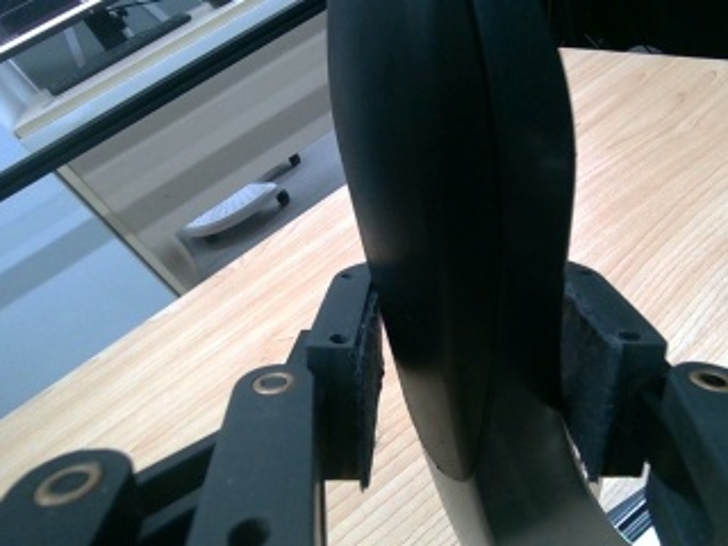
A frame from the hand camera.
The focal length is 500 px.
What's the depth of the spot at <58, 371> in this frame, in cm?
143.9
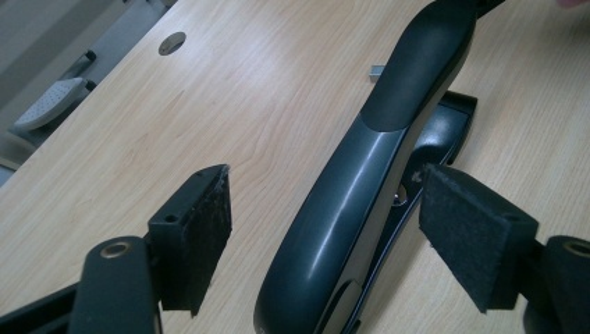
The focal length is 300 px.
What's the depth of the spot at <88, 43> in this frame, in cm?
130.1
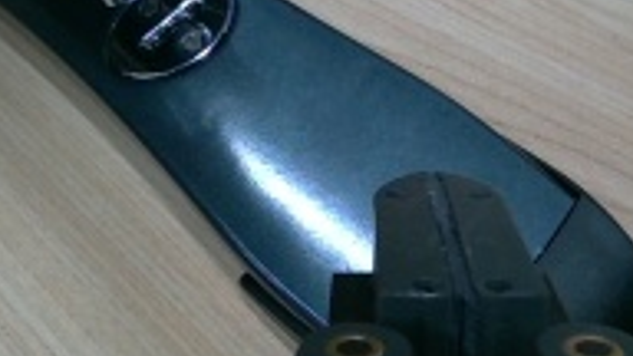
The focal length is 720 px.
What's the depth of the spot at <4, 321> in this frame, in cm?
13.9
